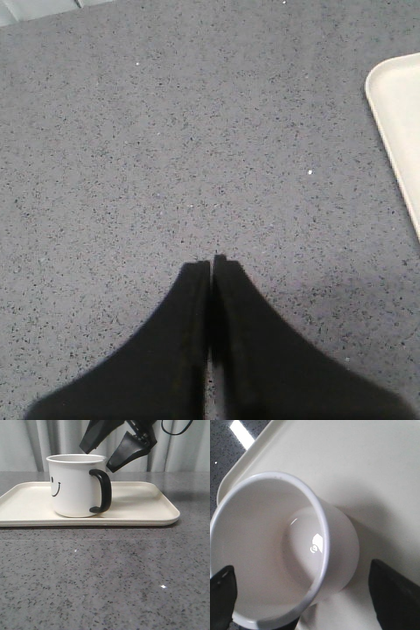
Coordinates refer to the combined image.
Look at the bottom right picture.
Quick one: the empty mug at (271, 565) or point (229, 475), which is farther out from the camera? Point (229, 475)
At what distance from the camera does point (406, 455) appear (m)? ~0.188 metres
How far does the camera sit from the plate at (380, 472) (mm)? ~196 millimetres
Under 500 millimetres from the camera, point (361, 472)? Yes
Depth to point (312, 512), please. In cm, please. ~21.4 centimetres
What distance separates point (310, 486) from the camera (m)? ~0.224 metres
